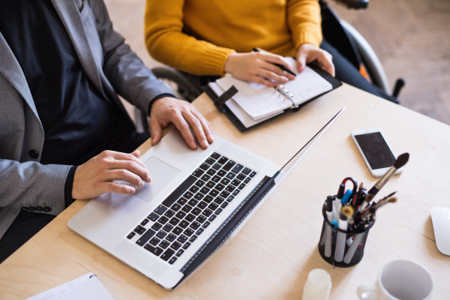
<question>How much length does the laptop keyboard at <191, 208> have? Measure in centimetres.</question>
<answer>Probably 24.3 centimetres.</answer>
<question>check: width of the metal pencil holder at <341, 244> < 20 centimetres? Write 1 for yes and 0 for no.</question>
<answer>1</answer>
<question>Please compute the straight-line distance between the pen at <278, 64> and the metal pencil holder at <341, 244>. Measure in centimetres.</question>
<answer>Around 50.9 centimetres.</answer>
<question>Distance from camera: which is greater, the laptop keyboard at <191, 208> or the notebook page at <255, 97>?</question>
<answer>Farther: the notebook page</answer>
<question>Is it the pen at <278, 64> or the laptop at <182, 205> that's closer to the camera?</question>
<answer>The laptop, it seems.</answer>
